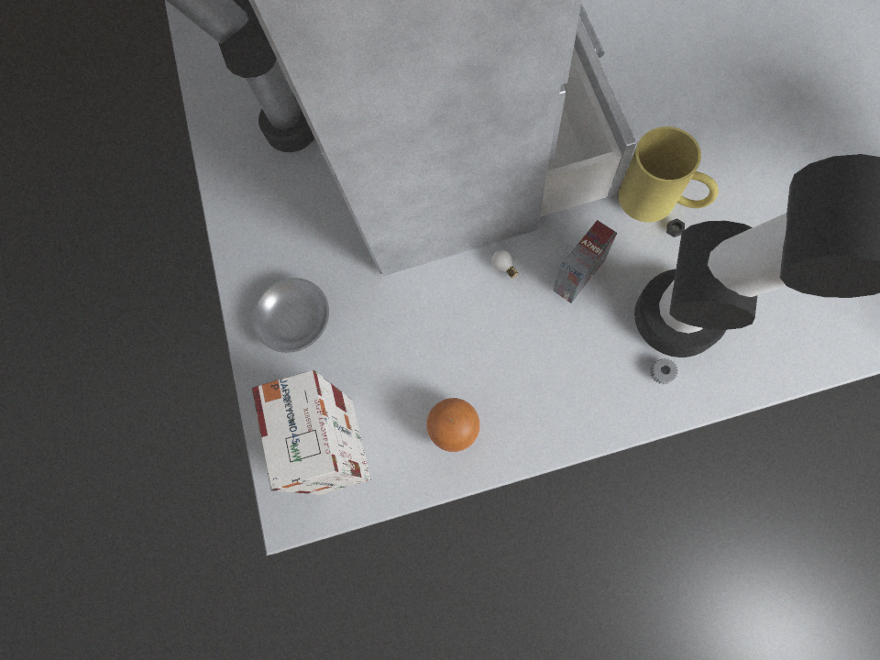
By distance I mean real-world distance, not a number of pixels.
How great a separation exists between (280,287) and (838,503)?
1.372 meters

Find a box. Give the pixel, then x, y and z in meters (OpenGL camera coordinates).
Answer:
(309, 435), at (-0.122, -0.099, -0.564)

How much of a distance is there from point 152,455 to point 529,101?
1432mm

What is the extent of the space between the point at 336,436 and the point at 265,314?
0.247m

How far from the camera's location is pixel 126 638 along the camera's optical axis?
145.2 cm

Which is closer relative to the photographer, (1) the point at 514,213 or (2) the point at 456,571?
(1) the point at 514,213

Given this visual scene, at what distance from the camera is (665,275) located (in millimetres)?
720

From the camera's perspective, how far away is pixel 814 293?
19.74 inches

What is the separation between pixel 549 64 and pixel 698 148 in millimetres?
289

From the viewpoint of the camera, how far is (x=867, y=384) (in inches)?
58.08

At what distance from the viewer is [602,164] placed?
0.700 m

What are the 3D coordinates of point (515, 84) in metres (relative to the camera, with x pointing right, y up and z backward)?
(0.063, 0.203, -0.501)

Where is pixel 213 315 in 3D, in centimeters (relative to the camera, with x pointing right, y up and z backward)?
(-62.7, 3.9, -167.1)

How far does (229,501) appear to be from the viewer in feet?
4.998

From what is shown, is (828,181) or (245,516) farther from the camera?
(245,516)

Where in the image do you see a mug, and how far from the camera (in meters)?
(665, 163), 0.763 meters

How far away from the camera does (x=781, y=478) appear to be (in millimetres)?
1431

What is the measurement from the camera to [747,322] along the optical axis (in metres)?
0.592
